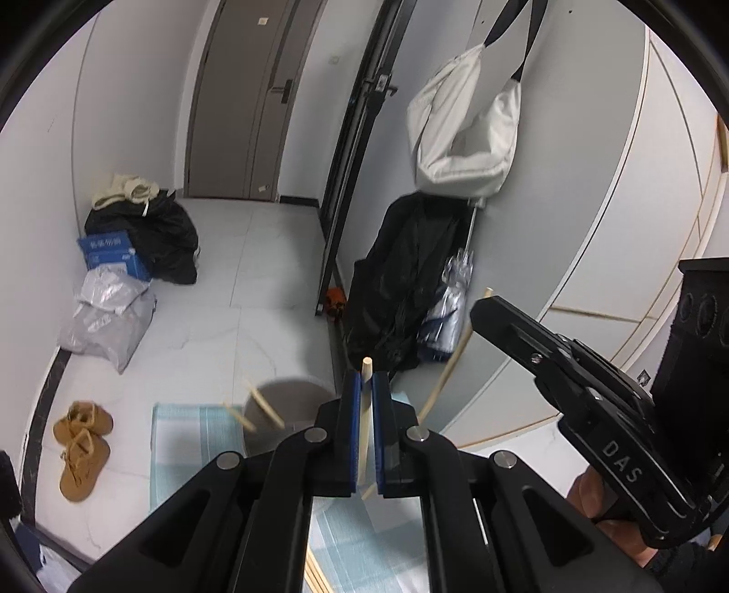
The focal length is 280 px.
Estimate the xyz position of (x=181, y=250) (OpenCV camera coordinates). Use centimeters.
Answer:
(-83.2, -27.7, 106.5)

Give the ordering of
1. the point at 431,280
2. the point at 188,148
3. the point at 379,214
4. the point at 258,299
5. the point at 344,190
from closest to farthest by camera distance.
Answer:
1. the point at 431,280
2. the point at 344,190
3. the point at 379,214
4. the point at 258,299
5. the point at 188,148

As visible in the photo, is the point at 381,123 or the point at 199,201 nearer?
the point at 381,123

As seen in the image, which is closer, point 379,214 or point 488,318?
point 488,318

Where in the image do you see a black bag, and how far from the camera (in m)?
(155, 236), 0.915 m

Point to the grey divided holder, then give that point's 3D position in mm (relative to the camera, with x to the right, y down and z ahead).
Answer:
[296,395], at (-71, 88, 281)

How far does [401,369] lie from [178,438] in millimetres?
512

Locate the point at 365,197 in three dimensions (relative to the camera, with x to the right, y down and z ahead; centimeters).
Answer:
(0.3, -48.5, 113.1)

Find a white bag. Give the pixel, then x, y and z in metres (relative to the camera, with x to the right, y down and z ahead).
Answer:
(465, 132), at (0.186, -0.331, 0.419)

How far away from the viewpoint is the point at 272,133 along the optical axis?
186.5 cm

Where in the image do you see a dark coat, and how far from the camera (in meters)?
(406, 282), 0.507 meters

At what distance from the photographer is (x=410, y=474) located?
6.4 centimetres

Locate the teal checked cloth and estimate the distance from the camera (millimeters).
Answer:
(182, 438), 326 millimeters

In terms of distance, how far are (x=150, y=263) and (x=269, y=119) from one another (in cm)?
156.3

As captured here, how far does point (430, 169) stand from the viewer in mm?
401

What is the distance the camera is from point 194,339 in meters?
0.965

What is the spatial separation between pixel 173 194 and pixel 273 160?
919mm

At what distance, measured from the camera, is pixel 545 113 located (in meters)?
0.303

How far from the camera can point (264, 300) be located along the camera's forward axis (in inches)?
49.56

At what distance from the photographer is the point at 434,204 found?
0.492 metres

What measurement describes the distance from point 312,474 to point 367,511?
0.354 meters

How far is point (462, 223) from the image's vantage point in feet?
1.611
